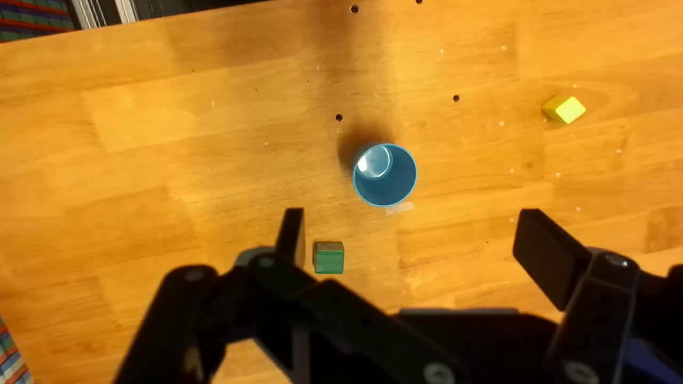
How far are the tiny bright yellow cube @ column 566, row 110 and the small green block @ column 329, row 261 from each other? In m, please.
Close to 0.41 m.
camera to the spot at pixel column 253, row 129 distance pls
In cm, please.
Around 56 cm.
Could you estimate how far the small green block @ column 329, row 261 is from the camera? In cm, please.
Roughly 60 cm.
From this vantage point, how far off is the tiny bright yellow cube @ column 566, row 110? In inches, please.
The depth is 22 in.
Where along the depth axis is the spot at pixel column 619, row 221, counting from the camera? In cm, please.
The depth is 65 cm.
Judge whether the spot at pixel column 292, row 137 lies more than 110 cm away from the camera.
No
